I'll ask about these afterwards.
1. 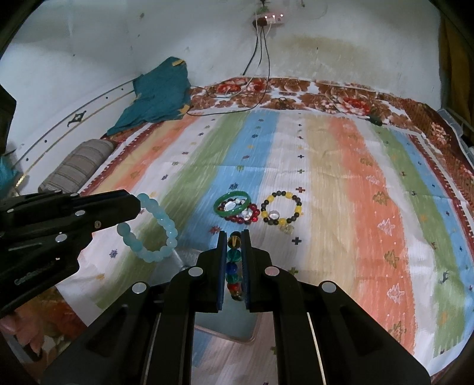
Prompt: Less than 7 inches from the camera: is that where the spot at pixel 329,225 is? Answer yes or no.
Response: no

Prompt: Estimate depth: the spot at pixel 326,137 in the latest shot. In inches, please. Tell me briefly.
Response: Depth: 19.6 inches.

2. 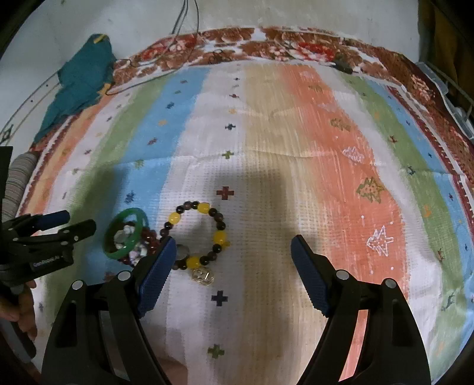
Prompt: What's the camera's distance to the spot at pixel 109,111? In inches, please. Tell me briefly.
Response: About 15.3 inches.

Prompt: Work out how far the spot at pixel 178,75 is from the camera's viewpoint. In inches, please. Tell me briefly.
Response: Roughly 17.4 inches.

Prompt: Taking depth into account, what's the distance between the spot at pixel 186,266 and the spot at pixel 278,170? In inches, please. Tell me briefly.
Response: I get 6.1 inches.

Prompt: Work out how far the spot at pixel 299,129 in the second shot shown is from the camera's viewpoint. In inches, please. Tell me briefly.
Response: Depth: 10.2 inches.

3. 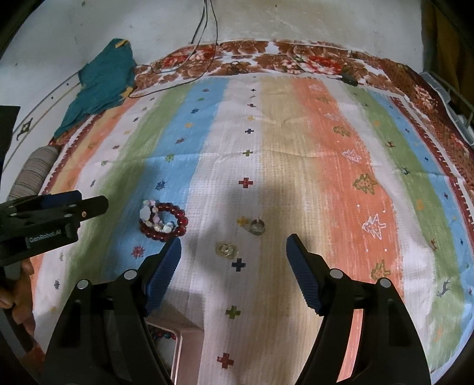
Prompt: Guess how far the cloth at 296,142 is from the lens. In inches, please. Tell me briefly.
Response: It's about 11.7 inches away.

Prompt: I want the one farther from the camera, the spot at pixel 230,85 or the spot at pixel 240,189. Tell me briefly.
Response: The spot at pixel 230,85 is deeper.

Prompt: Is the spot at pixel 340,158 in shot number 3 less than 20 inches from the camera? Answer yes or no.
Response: yes

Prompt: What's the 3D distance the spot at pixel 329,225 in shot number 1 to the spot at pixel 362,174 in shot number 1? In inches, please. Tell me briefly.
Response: Around 7.4 inches, point to point.

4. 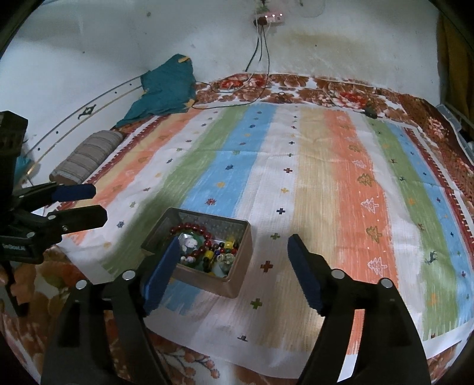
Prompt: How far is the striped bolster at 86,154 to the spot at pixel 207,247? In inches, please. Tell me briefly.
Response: The distance is about 28.4 inches.

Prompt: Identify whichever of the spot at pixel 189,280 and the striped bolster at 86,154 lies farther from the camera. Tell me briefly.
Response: Farther: the striped bolster at 86,154

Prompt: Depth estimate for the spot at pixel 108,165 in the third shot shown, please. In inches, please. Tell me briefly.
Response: Somewhere near 13.1 inches.

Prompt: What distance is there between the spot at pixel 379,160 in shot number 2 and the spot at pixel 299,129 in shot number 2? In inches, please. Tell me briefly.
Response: I'd say 5.7 inches.

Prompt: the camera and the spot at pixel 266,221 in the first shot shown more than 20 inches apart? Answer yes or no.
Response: no

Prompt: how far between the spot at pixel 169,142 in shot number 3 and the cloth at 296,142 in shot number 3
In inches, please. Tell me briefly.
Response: My estimate is 9.8 inches.

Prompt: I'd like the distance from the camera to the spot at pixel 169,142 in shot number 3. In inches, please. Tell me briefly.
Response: 13.6 inches from the camera.

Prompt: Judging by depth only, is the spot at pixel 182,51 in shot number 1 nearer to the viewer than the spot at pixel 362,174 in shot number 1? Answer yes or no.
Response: no

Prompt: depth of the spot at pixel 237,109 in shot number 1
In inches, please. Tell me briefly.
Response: Roughly 29.0 inches from the viewpoint.

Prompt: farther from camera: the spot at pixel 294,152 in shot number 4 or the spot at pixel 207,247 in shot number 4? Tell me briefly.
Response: It's the spot at pixel 294,152 in shot number 4.

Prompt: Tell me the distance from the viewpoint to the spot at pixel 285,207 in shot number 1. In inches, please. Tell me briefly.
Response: Its depth is about 13.0 inches.

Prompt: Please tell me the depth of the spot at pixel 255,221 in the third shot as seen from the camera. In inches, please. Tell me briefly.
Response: The spot at pixel 255,221 in the third shot sits about 8.8 inches away.

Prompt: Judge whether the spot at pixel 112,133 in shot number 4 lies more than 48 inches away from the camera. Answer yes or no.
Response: no

